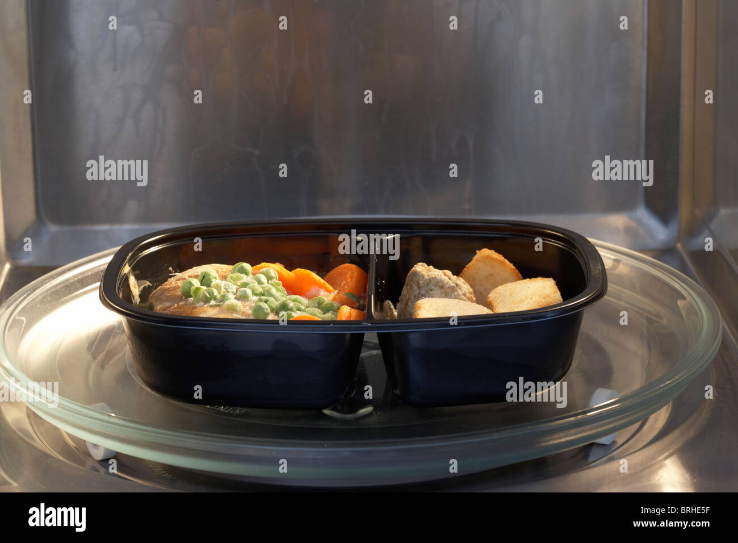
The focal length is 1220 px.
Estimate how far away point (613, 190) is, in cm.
75.8
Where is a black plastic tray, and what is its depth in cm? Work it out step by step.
Pixel: (336, 344)
Opposite edges: (104, 304), (606, 289)
Size in pixels = sqrt((606 - 104)**2 + (304 - 289)**2) = 502 px
Real size ~ 20.8 cm
Depth = focal length * real size / size in pixels = 1220 * 20.8 / 502 = 50.5 cm
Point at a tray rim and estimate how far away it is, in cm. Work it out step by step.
Pixel: (365, 324)
Opposite edges: (100, 287), (605, 272)
Size in pixels = sqrt((605 - 100)**2 + (287 - 272)**2) = 505 px
Real size ~ 21.1 cm
Depth = focal length * real size / size in pixels = 1220 * 21.1 / 505 = 51.0 cm
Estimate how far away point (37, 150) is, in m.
0.731
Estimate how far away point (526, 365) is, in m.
0.502
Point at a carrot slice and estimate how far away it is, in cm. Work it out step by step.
Pixel: (309, 284)
Opposite edges: (292, 274), (331, 292)
Size in pixels = sqrt((331 - 292)**2 + (292 - 274)**2) = 43 px
Real size ~ 2.1 cm
Depth = focal length * real size / size in pixels = 1220 * 2.1 / 43 = 59.6 cm
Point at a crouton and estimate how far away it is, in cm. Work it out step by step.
Pixel: (447, 307)
Opposite edges: (415, 307), (491, 312)
Size in pixels = sqrt((491 - 415)**2 + (312 - 307)**2) = 76 px
Real size ~ 3.4 cm
Depth = focal length * real size / size in pixels = 1220 * 3.4 / 76 = 54.6 cm
